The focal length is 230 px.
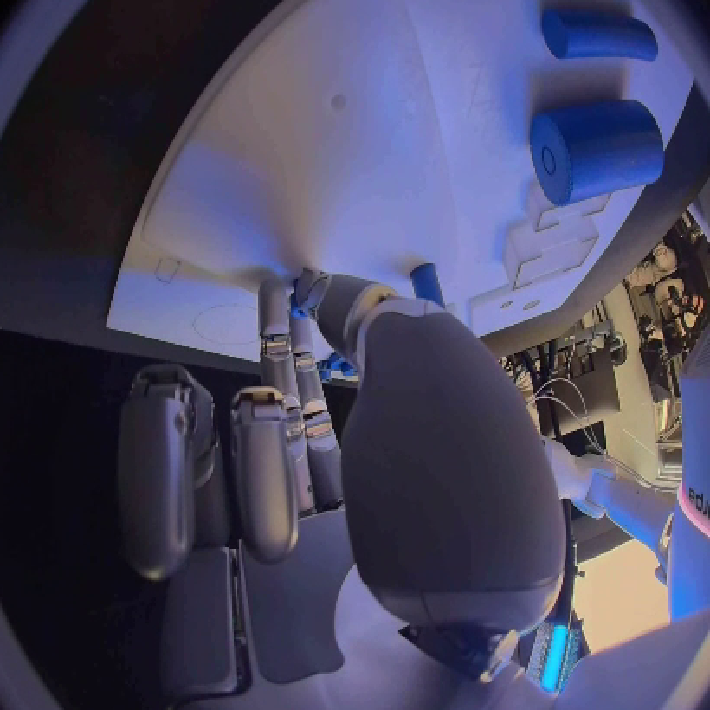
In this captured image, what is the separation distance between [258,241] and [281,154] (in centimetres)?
4.3

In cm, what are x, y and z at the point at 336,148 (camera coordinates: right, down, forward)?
(-0.7, -6.2, 7.4)

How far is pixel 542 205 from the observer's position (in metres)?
0.097

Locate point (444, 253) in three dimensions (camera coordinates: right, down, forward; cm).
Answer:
(5.8, -5.4, 14.2)

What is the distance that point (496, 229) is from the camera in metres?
0.126

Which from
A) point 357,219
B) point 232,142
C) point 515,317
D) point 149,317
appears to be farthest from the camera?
point 515,317

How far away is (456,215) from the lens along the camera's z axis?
114mm

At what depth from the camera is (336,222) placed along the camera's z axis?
10.7 cm

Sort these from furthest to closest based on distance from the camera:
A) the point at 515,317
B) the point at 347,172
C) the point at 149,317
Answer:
the point at 515,317 > the point at 149,317 > the point at 347,172

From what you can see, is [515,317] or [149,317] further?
[515,317]

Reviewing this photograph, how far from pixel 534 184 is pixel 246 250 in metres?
0.158

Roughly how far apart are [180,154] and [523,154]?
0.144 metres

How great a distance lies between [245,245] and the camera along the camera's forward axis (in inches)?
4.18

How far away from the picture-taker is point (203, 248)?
0.100 meters

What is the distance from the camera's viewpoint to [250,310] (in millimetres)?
163

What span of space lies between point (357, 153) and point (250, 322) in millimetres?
140

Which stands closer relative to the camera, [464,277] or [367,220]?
[367,220]

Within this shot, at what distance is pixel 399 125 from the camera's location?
0.069 metres

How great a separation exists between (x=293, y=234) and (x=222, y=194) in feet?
0.126

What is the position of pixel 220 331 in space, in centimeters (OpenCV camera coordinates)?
(-11.5, -1.7, 18.1)

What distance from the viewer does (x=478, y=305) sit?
0.212 metres

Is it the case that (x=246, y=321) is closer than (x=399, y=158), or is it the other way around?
(x=399, y=158)

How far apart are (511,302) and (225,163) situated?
0.851 feet
